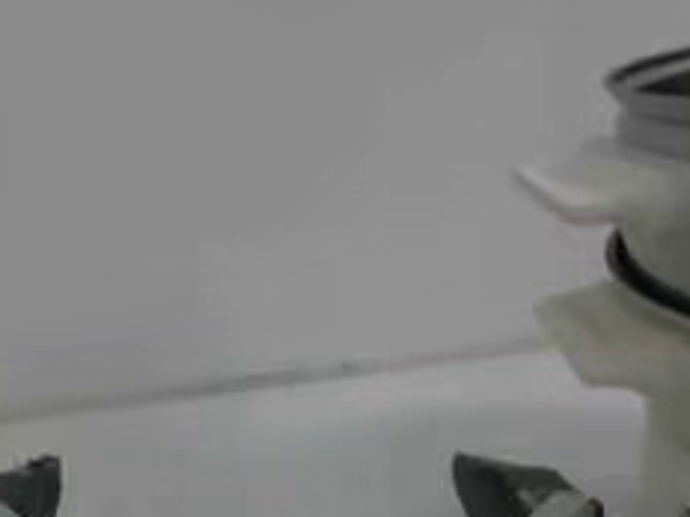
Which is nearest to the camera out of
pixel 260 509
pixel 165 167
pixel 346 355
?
pixel 260 509

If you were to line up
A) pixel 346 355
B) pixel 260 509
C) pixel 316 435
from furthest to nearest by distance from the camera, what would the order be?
pixel 346 355
pixel 316 435
pixel 260 509

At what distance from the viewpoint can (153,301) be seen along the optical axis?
27.29 inches

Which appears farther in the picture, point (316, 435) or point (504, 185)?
point (504, 185)

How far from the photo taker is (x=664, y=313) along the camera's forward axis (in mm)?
351

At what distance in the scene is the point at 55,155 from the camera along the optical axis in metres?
0.66

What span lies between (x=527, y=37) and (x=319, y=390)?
0.28 meters

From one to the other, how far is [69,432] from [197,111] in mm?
239

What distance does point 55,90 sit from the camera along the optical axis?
0.65 meters

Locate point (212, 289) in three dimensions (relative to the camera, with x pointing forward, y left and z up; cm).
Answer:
(69.7, 9.7, -2.2)

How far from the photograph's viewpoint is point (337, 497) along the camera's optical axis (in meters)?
0.55

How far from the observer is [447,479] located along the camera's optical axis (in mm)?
555

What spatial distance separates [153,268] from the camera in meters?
0.69

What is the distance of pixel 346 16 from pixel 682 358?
38.8 centimetres

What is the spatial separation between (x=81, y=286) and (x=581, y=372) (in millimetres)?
425

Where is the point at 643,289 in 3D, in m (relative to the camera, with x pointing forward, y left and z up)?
(0.367, -0.105, -0.011)

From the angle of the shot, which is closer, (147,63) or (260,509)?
(260,509)

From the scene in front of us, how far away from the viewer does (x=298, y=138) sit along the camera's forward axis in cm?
67.7

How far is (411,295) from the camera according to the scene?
0.72 meters

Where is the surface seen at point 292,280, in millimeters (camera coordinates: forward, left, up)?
(702, 39, -16)

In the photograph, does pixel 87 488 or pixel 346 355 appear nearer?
pixel 87 488

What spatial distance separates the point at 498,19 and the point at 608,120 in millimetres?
105

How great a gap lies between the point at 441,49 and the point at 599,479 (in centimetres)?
29.8
